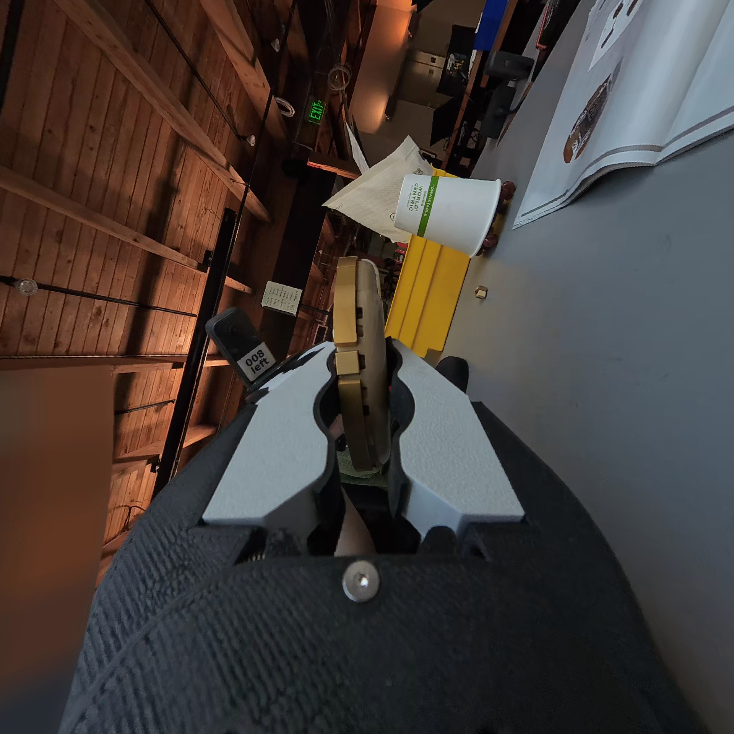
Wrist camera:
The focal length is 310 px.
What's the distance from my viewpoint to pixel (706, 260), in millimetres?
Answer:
103 millimetres
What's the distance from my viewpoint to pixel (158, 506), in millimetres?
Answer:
65 millimetres
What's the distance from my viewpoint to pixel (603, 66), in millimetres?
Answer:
216 millimetres
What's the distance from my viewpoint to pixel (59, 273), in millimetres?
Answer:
2464 millimetres
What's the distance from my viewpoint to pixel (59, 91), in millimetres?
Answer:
2144 millimetres
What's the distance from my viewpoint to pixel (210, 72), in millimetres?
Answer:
3369 millimetres
